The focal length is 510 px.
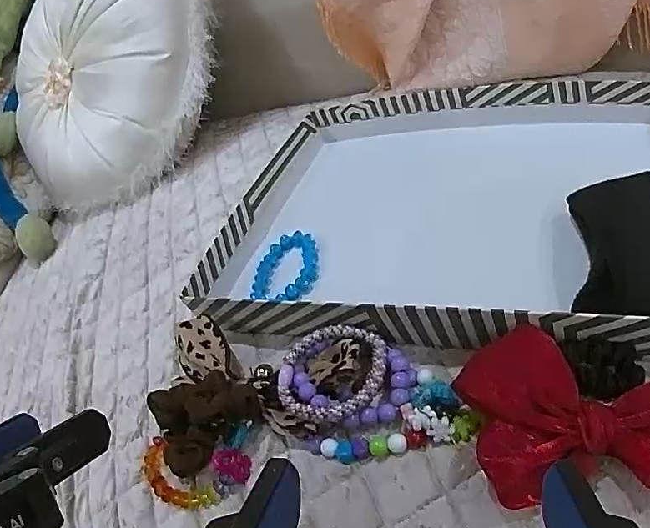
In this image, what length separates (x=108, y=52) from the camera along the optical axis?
0.541 meters

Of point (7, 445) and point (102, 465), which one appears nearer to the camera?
point (7, 445)

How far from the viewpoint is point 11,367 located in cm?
48.6

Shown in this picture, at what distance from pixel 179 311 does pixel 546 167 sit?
0.974ft

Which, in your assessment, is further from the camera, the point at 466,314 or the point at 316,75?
the point at 316,75

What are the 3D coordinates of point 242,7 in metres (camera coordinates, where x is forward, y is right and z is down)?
(0.596, -0.115, -0.327)

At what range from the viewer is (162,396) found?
0.275m

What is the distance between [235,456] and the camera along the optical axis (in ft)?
0.848

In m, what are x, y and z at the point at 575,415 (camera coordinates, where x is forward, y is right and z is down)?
(0.183, 0.100, 0.060)

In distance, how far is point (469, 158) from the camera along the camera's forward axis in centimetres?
37.6

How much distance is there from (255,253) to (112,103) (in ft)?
1.036

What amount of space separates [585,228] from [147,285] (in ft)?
1.207

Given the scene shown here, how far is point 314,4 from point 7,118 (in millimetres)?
505

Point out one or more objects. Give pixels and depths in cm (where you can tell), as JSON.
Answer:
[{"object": "brown scrunchie", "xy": [198, 415], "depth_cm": 25.7}, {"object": "blue bead bracelet", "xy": [285, 266]}, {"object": "striped tray", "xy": [459, 324], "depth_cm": 23.9}, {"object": "round white cushion", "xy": [103, 82], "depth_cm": 55.3}, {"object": "red bow", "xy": [576, 424], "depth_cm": 17.9}]

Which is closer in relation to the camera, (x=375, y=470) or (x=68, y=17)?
(x=375, y=470)

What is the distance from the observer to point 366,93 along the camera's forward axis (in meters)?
0.580

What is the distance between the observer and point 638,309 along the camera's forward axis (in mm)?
195

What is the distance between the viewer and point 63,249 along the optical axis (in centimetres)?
63.8
